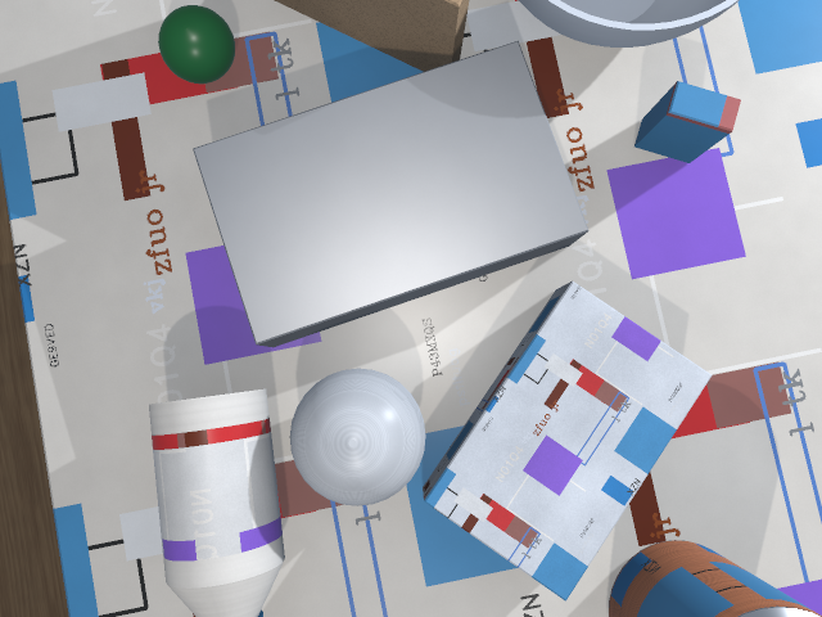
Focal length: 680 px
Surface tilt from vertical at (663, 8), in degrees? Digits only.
41
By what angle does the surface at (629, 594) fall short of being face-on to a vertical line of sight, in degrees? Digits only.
90
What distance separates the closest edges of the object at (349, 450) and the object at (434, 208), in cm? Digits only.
2.5
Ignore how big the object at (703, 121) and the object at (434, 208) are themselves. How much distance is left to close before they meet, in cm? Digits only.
5.4
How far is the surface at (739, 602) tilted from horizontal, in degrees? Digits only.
90
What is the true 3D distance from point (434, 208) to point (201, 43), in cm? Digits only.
14.9
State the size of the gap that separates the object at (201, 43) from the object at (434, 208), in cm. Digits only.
4.4
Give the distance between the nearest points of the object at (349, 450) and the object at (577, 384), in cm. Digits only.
1.1
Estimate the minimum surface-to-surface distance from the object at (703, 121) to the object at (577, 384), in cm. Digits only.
9.3
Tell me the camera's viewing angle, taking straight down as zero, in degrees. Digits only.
5
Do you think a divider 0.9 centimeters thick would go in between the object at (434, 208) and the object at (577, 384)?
Yes
